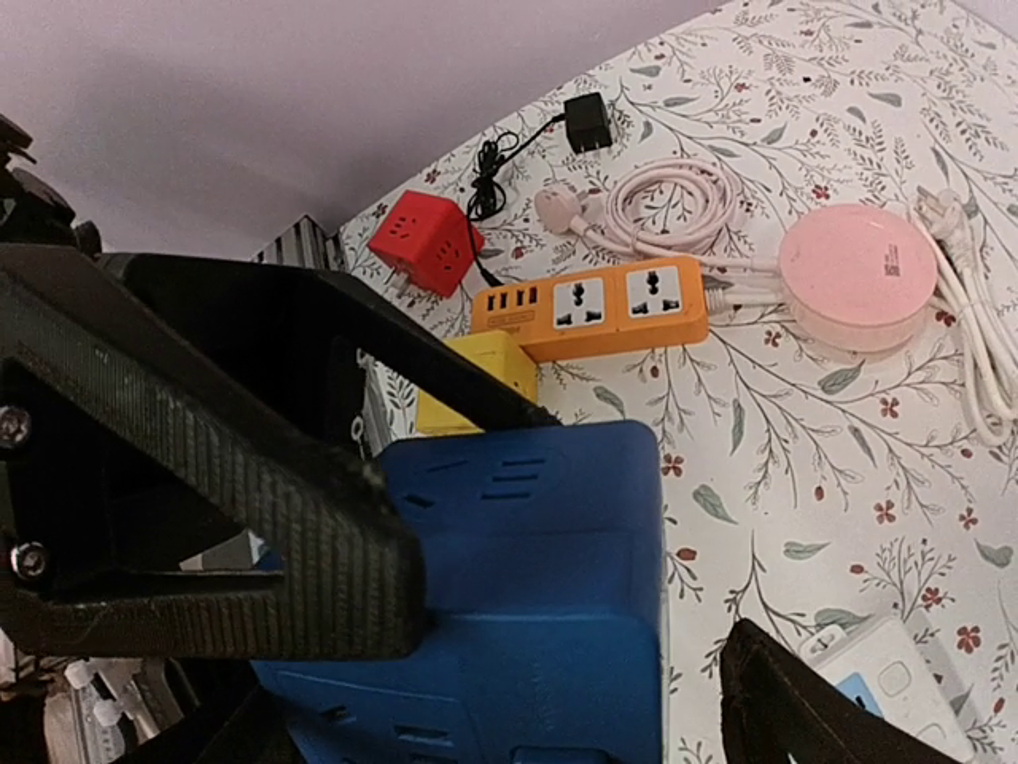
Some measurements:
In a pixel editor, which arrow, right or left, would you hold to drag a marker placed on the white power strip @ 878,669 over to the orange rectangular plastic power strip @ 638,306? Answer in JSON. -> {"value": "left"}
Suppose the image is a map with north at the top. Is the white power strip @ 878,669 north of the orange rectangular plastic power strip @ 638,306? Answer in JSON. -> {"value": "no"}
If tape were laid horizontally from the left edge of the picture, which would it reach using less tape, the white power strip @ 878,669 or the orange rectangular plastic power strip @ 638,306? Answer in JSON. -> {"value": "the orange rectangular plastic power strip"}
